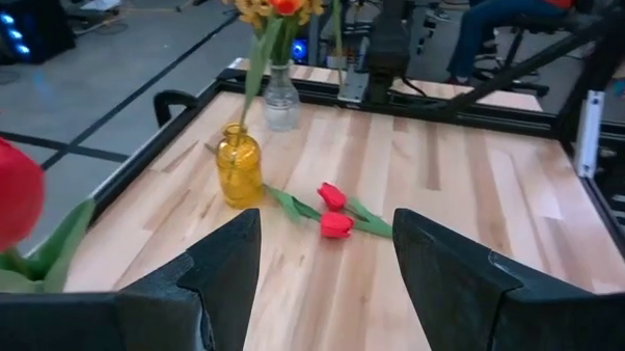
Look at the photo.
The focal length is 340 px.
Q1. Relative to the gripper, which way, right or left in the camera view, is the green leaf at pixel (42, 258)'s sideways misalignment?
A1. left

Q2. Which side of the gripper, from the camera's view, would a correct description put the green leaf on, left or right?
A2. left

